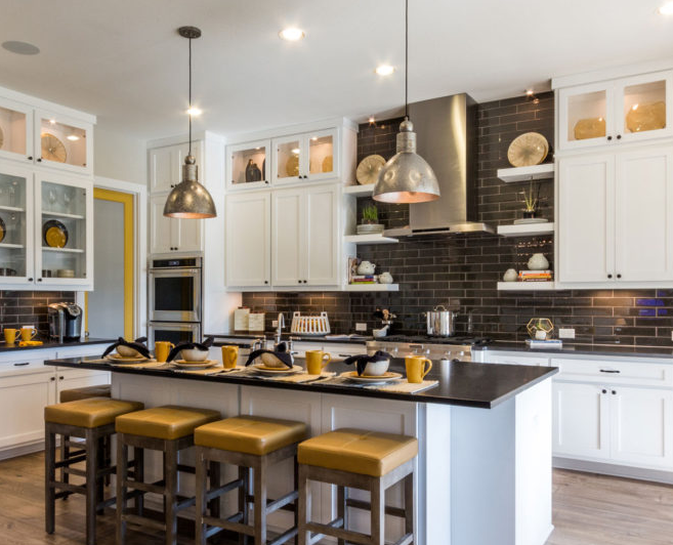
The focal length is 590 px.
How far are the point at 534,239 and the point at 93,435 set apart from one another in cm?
374

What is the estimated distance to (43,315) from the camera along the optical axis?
5.27 meters

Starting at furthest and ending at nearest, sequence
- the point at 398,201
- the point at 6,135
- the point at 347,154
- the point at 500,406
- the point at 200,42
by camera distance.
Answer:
1. the point at 347,154
2. the point at 6,135
3. the point at 200,42
4. the point at 398,201
5. the point at 500,406

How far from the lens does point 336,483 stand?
7.47 feet

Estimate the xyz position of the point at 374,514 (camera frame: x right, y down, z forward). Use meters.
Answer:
(0.14, 0.90, 2.16)

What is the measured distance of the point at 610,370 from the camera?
13.6ft

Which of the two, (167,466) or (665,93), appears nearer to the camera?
(167,466)

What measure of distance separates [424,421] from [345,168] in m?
3.47

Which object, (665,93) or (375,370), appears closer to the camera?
(375,370)

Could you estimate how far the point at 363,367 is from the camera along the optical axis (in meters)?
2.67

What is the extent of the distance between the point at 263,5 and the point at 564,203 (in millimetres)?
2658

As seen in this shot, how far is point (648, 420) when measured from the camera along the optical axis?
4.01 m

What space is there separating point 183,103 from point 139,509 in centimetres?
339

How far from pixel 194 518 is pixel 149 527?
29 cm

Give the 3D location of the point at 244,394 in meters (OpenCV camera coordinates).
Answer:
(-0.48, 0.63, 2.99)

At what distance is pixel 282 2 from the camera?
11.1ft

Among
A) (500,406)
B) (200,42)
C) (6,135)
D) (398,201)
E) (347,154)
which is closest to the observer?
(500,406)

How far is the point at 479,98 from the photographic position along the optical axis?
16.8 feet

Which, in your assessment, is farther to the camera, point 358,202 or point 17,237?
point 358,202

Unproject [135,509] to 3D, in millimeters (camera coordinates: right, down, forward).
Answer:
(-1162, 1372, 3305)

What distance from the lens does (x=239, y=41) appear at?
3901 millimetres

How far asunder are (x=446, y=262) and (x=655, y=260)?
1696 mm

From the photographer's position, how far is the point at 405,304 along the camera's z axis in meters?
5.55
